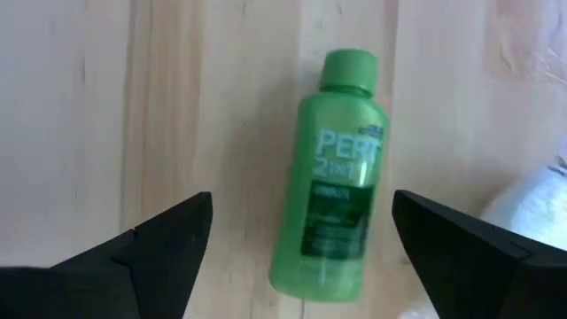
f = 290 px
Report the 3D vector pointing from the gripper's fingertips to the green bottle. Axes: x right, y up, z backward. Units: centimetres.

0.9, 1.3, 0.3

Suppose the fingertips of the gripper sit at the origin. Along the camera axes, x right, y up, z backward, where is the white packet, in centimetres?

8.2, 0.3, 0.2

